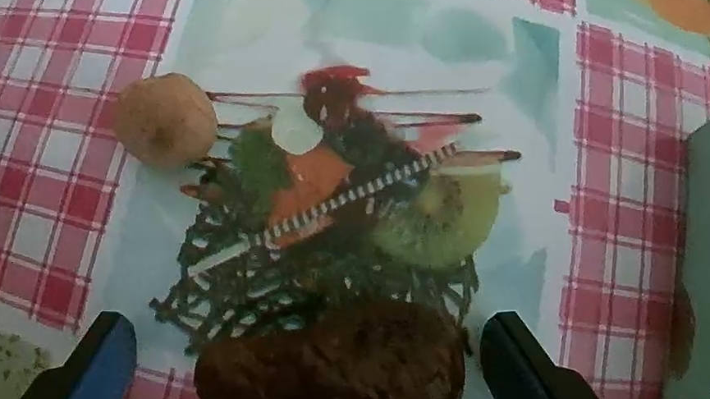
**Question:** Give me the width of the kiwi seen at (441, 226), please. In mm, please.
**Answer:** 22 mm wide.

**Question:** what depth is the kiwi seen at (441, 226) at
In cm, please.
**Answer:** Looks like 12.5 cm.

